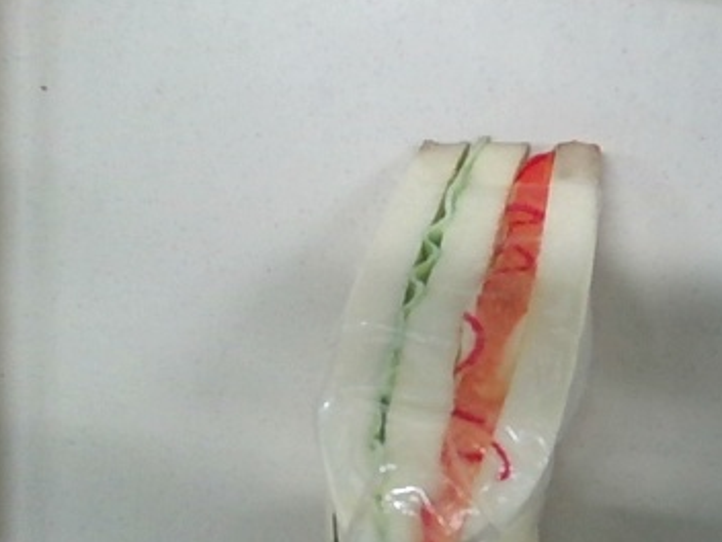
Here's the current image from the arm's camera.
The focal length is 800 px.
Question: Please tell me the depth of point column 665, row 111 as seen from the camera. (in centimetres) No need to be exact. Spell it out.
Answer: nineteen centimetres

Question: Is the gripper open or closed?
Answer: Can't tell; the gripper isn't clearly visible.

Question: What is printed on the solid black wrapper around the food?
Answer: The wrapper is clear, not black.

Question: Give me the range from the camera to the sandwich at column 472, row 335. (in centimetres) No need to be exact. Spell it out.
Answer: fifteen centimetres

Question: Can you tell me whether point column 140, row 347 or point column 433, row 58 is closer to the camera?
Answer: point column 433, row 58

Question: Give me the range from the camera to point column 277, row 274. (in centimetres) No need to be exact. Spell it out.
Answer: twenty-two centimetres

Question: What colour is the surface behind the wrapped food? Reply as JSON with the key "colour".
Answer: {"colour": "light grey"}

